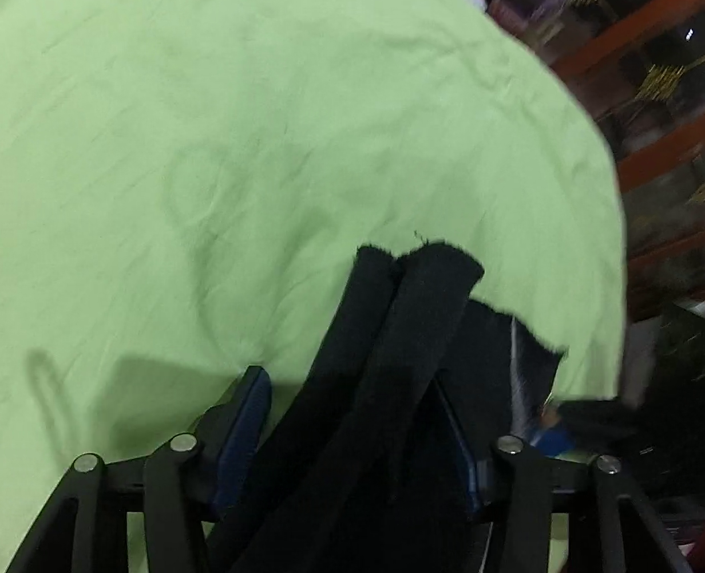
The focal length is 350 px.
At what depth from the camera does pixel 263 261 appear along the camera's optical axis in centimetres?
12.5

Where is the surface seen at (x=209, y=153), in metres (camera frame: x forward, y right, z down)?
(0.123, -0.056, -0.051)

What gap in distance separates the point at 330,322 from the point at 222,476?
0.261 ft

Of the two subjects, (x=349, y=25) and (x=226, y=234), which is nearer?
(x=226, y=234)

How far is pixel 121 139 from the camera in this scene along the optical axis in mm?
107

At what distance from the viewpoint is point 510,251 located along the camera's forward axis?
0.208m

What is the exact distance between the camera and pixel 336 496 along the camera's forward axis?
93mm

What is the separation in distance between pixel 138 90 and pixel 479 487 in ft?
0.594

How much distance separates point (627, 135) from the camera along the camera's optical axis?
1396 mm

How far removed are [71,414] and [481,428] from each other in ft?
0.399

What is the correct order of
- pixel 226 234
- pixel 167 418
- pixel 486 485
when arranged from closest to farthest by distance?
pixel 486 485 → pixel 167 418 → pixel 226 234

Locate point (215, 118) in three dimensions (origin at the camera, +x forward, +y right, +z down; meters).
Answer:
(0.127, -0.057, -0.069)

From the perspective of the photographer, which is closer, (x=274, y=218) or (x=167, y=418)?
(x=167, y=418)

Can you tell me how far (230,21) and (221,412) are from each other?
188 mm

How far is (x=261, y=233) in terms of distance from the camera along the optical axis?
0.127 m

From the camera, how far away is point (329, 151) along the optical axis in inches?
6.06

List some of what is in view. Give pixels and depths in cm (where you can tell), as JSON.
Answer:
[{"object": "wood cabinet", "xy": [700, 72]}, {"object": "green bed sheet", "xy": [185, 129], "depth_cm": 12.0}, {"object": "dark pants", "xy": [402, 335]}]

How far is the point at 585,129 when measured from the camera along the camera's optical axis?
370 mm
